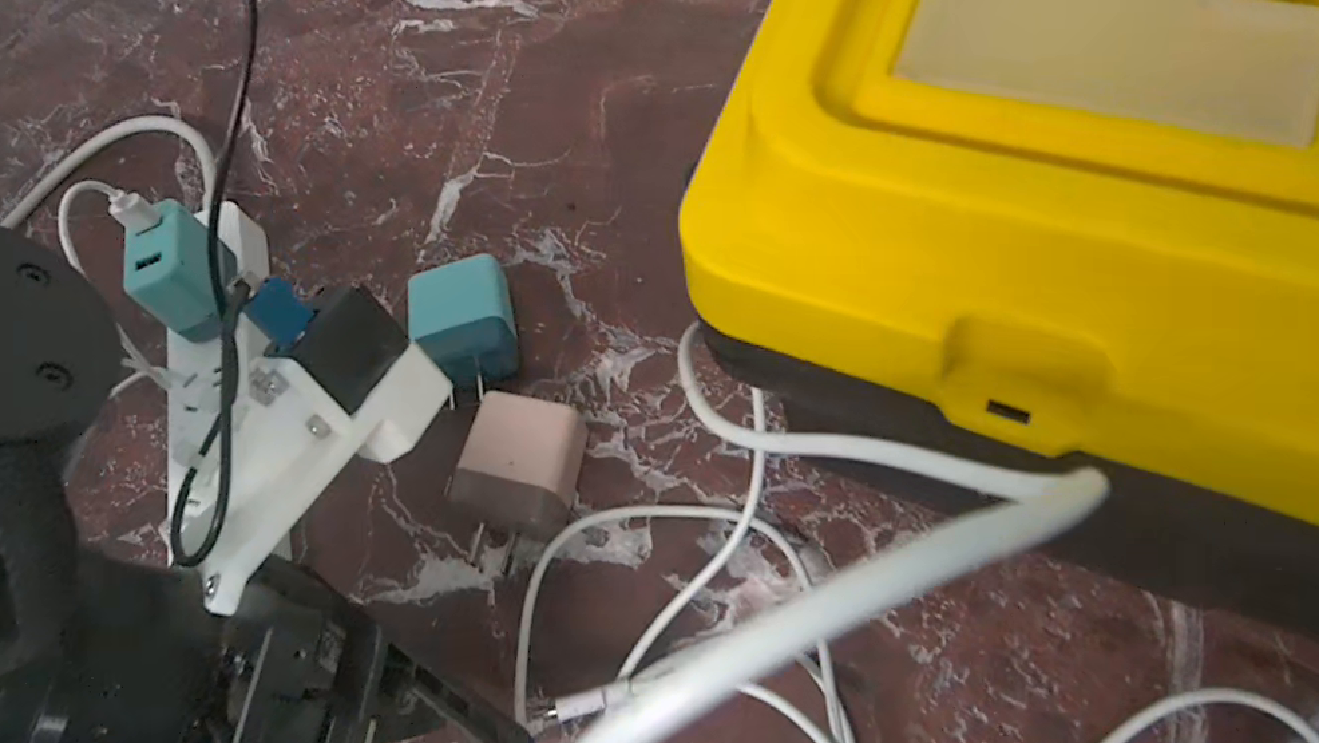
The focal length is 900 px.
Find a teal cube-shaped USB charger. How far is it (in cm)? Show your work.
Position in the image: (458, 299)
Edges: (448, 264), (475, 385)
Apparent span = sqrt((475 - 448)**2 + (385 - 264)**2) = 124 px
True span ~ 4.9 cm
Depth = focal length * true span / apparent span = 900 * 4.9 / 124 = 35.6 cm
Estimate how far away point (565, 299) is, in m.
0.391
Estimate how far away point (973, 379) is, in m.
0.184
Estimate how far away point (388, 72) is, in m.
0.489
